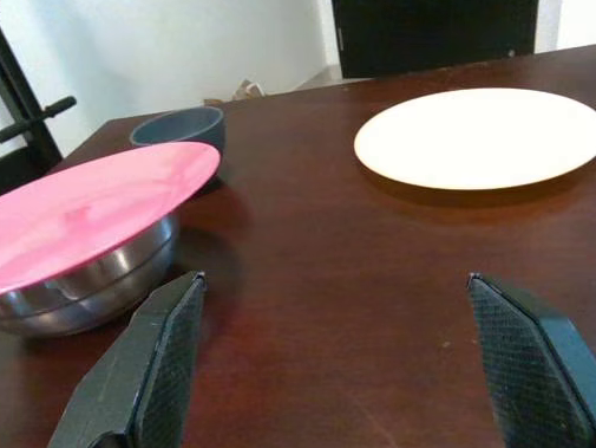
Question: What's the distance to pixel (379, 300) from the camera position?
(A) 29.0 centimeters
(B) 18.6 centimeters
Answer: (A)

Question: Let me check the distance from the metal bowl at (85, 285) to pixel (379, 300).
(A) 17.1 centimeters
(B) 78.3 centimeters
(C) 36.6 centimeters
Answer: (A)

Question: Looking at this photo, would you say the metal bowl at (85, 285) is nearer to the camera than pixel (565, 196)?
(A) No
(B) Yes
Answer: (B)

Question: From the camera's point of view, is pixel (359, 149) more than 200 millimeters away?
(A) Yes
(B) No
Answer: (A)

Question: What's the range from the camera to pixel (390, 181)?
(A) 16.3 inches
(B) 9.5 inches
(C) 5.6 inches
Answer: (A)

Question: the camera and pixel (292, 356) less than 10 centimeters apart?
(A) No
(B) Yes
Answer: (A)

